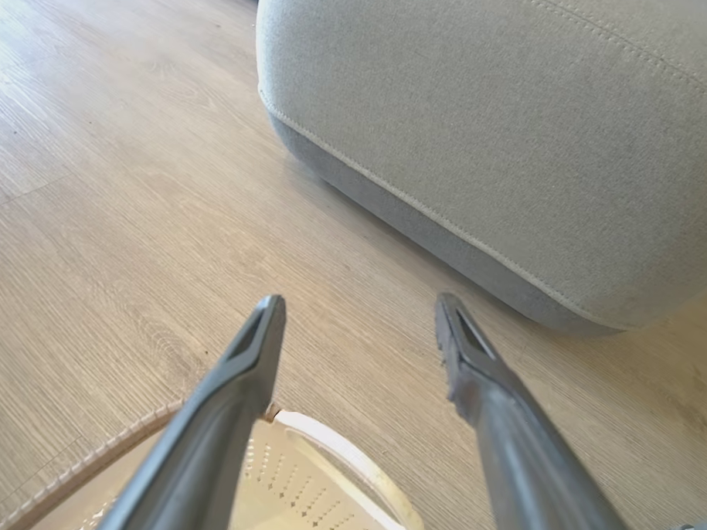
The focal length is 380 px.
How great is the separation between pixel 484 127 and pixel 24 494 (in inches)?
19.82

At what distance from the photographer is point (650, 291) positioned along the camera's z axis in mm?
341

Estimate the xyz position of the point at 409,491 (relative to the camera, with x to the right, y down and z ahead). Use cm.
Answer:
(5.5, 22.2, 36.9)

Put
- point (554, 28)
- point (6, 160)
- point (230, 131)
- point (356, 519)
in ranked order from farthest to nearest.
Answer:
point (230, 131)
point (6, 160)
point (554, 28)
point (356, 519)

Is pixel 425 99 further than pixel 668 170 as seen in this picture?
Yes

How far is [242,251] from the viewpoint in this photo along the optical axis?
1.632 ft

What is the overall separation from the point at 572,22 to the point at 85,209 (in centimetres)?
56.5

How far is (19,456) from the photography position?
32.6 centimetres

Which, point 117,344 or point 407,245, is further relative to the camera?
point 407,245

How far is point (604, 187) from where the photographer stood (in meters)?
0.308

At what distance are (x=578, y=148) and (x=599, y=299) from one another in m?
0.160

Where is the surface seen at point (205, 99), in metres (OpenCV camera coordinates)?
(-0.263, -0.296, 0.676)

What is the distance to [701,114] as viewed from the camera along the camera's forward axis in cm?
25.5

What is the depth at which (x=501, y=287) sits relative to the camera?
1.492 feet

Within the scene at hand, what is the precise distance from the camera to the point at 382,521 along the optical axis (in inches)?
8.79

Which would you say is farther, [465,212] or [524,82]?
[465,212]

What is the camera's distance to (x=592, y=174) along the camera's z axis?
1.012 feet

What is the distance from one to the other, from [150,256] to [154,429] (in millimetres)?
297

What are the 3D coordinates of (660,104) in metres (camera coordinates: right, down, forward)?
(0.231, -0.121, 0.265)

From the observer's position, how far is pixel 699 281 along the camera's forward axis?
324 millimetres

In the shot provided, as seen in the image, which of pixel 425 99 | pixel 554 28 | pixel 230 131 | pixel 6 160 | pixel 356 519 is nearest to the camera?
pixel 356 519

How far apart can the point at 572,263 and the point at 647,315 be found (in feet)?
0.336

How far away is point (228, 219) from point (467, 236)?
1.045ft
